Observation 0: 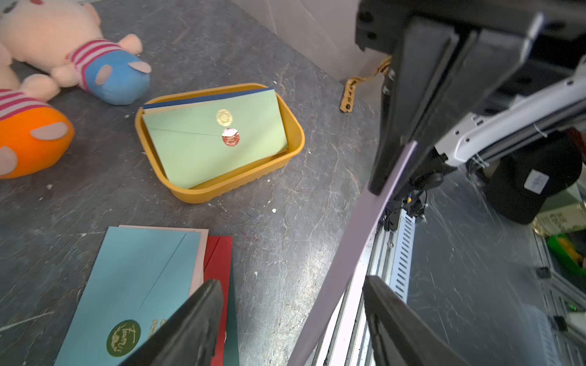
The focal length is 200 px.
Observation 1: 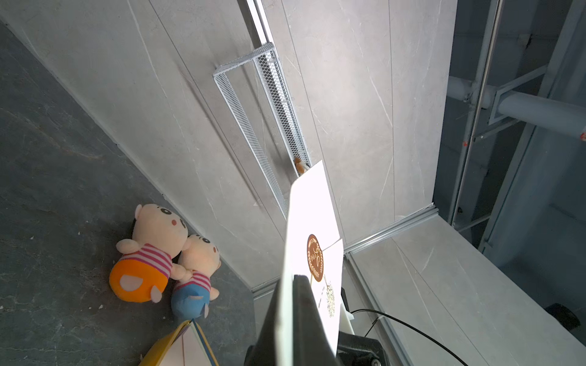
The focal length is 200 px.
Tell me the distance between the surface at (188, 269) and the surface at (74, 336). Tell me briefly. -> approx 0.202 metres
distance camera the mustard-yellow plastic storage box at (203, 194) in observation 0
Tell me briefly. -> Depth: 0.276 metres.
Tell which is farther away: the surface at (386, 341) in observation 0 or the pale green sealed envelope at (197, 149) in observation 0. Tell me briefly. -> the pale green sealed envelope at (197, 149) in observation 0
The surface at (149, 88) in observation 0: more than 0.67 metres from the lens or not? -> No
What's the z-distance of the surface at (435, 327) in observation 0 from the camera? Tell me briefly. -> 0.368 metres or so.
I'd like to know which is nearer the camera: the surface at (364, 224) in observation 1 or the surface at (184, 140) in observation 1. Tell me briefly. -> Should be the surface at (184, 140) in observation 1.
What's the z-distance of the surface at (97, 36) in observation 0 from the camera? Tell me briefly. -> I'd estimate 0.310 metres.
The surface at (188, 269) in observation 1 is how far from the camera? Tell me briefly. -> It's about 0.471 metres away.
